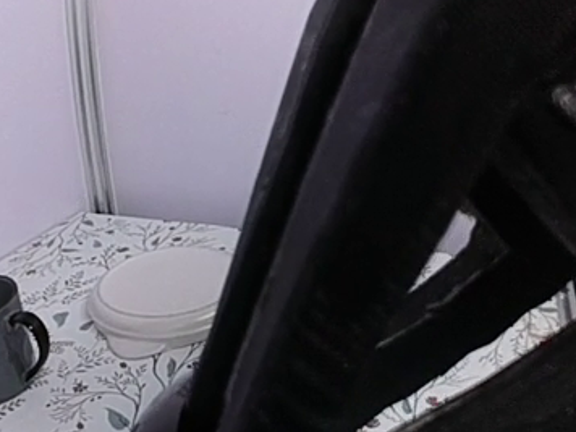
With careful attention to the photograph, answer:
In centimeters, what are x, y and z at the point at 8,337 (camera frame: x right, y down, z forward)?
(-23.2, 9.5, 40.9)

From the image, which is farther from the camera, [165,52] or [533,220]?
[165,52]

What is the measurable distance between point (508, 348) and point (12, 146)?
68.0cm

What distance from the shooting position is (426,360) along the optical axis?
0.275ft

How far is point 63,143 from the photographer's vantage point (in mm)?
814

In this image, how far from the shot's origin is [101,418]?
40.6 cm

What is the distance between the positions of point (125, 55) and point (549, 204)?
82.2 cm

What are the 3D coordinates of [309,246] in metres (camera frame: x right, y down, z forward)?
(0.002, 0.003, 0.052)

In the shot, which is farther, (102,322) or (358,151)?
(102,322)

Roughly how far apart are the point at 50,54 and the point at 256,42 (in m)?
0.32

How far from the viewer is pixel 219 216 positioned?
0.83 metres

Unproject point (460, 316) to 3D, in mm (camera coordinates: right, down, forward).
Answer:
(28, 16, 86)

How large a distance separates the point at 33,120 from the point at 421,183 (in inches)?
31.93

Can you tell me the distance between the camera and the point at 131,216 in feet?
2.72

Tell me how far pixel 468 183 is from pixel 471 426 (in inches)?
1.22

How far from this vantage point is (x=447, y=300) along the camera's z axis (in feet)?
0.28

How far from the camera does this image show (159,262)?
61.0 centimetres

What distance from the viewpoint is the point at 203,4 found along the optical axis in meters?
0.72

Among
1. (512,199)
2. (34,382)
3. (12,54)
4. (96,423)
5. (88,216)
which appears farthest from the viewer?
(88,216)

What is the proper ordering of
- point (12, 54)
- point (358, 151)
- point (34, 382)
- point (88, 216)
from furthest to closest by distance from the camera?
point (88, 216), point (12, 54), point (34, 382), point (358, 151)

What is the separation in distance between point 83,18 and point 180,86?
20.0 cm

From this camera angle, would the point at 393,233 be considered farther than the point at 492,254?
No

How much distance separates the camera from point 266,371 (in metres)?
0.06
